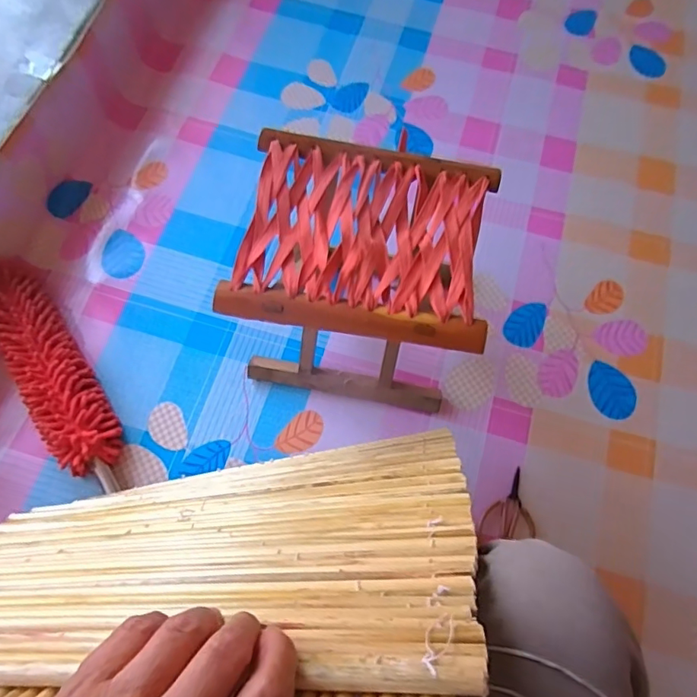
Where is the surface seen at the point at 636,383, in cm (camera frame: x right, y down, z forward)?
(43.4, 5.3, 75.1)

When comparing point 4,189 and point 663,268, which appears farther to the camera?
point 663,268

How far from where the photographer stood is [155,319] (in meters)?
0.769

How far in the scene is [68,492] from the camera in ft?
2.218

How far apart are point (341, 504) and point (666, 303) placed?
2.211ft

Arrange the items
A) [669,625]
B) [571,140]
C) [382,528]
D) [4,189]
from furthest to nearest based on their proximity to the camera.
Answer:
[571,140]
[4,189]
[669,625]
[382,528]

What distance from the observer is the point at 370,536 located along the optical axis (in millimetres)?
345

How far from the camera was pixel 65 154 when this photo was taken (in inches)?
30.99

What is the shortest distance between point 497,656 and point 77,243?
829mm

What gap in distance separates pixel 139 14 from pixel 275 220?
0.579 meters

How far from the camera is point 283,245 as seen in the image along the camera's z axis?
546 mm

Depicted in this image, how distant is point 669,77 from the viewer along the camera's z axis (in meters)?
0.940

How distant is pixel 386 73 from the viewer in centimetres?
92.8

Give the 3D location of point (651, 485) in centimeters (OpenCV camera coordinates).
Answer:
(42.6, 19.2, 70.0)

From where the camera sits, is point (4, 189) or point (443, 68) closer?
point (4, 189)

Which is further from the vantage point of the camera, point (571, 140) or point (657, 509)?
point (571, 140)

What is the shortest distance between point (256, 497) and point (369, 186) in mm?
356

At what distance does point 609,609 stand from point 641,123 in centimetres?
92.6

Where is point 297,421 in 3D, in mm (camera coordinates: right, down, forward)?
(-75, 106, 723)

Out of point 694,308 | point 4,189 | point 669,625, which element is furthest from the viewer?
point 694,308

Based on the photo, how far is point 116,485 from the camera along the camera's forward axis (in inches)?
26.61

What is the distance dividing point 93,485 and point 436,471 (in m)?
0.485

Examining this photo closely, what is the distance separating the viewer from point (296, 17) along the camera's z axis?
95.7cm
